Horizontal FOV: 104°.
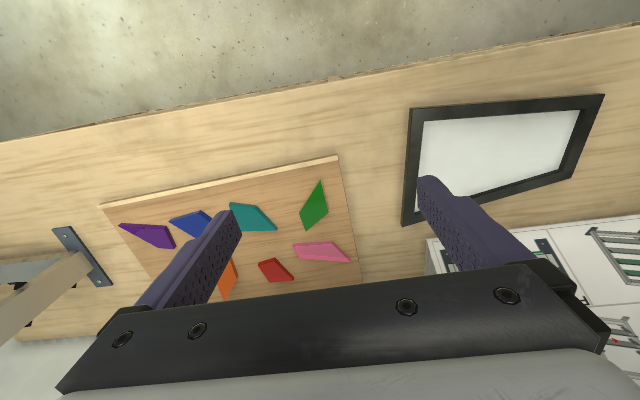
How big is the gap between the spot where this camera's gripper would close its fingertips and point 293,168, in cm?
27.1

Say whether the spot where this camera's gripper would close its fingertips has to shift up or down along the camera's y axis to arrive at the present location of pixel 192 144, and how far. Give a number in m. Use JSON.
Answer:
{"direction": "up", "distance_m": 0.097}

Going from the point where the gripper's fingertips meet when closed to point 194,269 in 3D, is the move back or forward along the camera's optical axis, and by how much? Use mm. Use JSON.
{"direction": "back", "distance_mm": 42}

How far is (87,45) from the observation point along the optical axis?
1.104 m

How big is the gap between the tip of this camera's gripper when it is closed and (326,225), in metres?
0.318

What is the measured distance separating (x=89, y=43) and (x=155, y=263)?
1207 mm

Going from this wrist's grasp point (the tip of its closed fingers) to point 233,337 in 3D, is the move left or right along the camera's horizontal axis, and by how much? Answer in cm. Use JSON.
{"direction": "left", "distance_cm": 2.2}

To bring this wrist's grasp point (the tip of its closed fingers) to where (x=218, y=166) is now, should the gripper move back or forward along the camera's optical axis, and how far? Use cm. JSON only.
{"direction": "forward", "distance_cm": 27.7}

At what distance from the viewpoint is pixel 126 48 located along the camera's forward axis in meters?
1.105

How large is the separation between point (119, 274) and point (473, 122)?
754mm

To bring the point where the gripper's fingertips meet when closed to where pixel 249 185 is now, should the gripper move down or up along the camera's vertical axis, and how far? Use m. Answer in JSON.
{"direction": "up", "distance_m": 0.030}

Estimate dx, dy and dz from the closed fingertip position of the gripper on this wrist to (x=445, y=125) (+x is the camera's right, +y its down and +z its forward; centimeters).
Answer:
(18.9, -11.8, 22.7)

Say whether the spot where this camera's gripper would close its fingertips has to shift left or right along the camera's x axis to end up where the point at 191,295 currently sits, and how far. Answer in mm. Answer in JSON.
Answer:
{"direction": "left", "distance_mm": 56}

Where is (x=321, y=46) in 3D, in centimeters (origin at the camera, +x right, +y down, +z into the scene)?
(0.6, -66.3, 107.9)

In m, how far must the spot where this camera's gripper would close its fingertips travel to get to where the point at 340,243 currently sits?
0.345

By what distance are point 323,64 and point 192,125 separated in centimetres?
88.7

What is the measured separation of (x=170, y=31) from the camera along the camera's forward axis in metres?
1.071

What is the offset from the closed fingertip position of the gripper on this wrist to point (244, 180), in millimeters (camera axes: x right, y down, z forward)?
(-132, -38, 278)

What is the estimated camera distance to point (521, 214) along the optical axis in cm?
45.5

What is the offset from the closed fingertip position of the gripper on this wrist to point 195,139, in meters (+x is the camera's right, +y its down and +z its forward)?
(-0.206, -0.104, 0.257)
